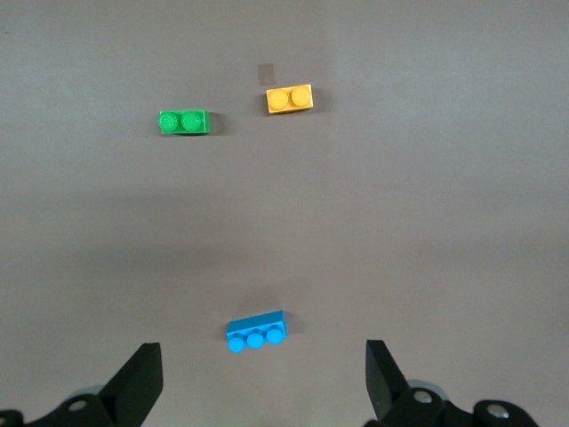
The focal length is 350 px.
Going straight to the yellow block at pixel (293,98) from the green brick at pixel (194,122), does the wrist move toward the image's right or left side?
right
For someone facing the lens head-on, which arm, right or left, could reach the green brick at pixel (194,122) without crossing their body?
right
